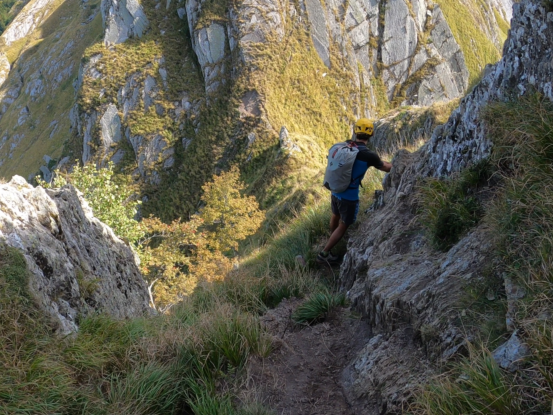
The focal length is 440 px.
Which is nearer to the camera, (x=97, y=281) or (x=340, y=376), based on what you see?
(x=340, y=376)

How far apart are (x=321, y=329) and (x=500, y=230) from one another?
2.84m

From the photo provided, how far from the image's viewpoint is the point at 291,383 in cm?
540

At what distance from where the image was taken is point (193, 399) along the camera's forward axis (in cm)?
478

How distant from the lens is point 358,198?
8506mm

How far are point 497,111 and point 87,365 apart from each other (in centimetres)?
596

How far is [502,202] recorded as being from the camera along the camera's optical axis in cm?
514

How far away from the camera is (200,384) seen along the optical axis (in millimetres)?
4898

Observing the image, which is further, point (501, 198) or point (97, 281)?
point (97, 281)

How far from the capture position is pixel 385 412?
462 cm

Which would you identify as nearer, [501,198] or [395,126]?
[501,198]

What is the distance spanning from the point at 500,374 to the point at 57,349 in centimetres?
434

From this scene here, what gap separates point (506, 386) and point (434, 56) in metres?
63.1

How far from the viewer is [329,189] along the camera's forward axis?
8329 millimetres

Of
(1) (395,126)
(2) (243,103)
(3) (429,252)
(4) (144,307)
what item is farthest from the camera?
(2) (243,103)

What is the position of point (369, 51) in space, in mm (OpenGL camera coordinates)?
(11507, 19916, -58319)

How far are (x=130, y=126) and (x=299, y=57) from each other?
23.1m

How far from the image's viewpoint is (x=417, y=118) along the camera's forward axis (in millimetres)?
23142

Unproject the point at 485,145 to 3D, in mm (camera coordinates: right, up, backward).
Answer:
(2792, 851, -6461)

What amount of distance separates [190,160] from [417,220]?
157 ft

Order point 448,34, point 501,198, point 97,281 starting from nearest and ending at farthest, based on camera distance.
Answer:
point 501,198, point 97,281, point 448,34

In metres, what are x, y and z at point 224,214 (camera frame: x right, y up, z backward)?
(-4.30, -0.59, -35.49)

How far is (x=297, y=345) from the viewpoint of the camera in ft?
20.3
